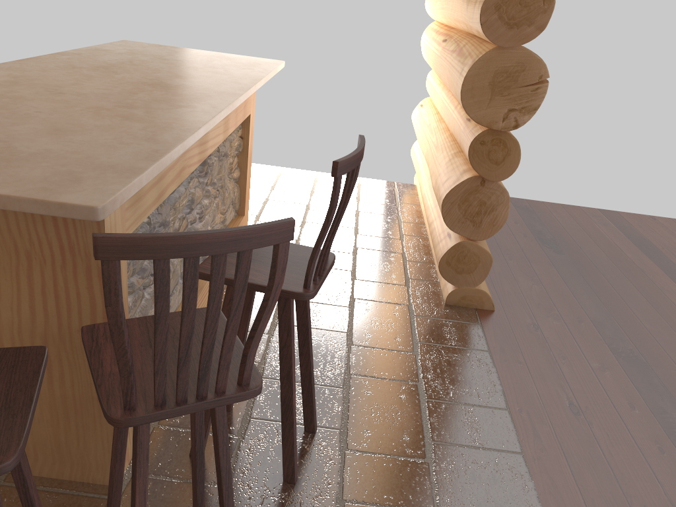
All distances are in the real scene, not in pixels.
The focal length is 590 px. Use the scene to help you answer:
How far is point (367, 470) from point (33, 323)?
4.57 feet

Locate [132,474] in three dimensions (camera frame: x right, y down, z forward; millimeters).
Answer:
(-532, 571, 1515)

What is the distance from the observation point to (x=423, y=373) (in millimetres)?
3088

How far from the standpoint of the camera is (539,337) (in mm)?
3581

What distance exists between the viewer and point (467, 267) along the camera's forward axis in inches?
146

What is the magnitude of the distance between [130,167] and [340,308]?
2.13 metres

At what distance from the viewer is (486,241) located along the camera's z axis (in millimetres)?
4947

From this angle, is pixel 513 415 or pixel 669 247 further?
pixel 669 247

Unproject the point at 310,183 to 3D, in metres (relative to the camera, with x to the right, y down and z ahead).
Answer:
(-0.27, -0.70, 5.82)

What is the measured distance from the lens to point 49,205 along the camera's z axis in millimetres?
1361

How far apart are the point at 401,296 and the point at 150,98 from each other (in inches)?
80.3

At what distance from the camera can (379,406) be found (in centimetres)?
279

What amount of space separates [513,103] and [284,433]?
213 centimetres

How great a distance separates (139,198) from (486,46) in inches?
84.0

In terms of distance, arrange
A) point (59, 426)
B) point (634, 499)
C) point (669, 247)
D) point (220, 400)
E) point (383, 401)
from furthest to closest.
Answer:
1. point (669, 247)
2. point (383, 401)
3. point (634, 499)
4. point (59, 426)
5. point (220, 400)

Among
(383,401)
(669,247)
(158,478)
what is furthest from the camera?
(669,247)

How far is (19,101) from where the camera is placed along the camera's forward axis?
2196 mm

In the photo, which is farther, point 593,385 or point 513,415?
point 593,385

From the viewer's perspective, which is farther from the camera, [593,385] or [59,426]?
[593,385]

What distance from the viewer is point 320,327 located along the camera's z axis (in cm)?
338

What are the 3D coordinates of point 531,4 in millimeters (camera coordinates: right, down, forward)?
(940, -1214, 2851)

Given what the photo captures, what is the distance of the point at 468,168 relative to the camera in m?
3.63

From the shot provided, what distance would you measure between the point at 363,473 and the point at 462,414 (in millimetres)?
662
